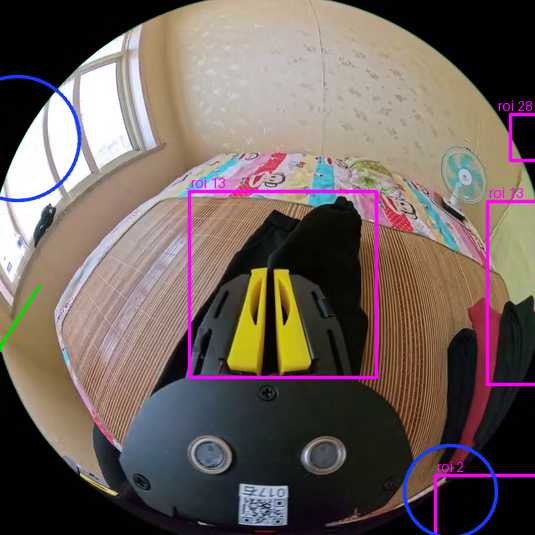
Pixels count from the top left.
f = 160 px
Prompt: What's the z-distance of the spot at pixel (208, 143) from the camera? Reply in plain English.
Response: In camera coordinates, the spot at pixel (208, 143) has a depth of 958 mm.

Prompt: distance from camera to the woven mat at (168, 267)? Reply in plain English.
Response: The woven mat at (168, 267) sits 362 mm from the camera.

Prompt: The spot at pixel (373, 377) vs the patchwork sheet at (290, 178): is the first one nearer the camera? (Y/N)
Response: Y

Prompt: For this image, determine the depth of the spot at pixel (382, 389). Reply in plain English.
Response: The distance from the camera to the spot at pixel (382, 389) is 175 mm.

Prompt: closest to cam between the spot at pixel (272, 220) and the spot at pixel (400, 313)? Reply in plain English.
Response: Of the spot at pixel (272, 220) and the spot at pixel (400, 313), nearest the camera position is the spot at pixel (400, 313).

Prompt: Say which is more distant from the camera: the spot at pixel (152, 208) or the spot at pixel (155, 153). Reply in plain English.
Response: Between the spot at pixel (155, 153) and the spot at pixel (152, 208), the one that lies farther from the camera is the spot at pixel (155, 153).

